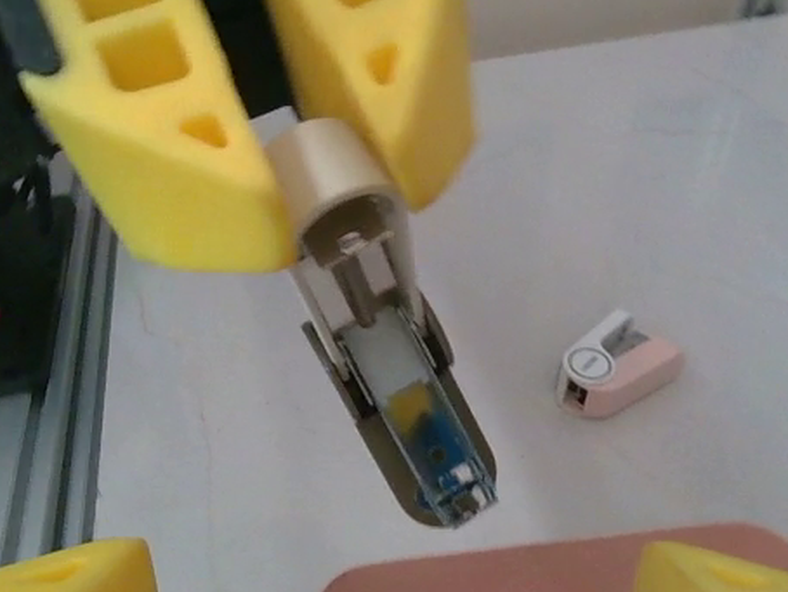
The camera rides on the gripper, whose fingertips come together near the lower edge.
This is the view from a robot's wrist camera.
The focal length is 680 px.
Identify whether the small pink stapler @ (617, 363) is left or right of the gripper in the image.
right
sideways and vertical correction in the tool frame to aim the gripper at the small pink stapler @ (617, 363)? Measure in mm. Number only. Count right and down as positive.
(113, 97)
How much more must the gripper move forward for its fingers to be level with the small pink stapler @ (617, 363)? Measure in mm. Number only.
229
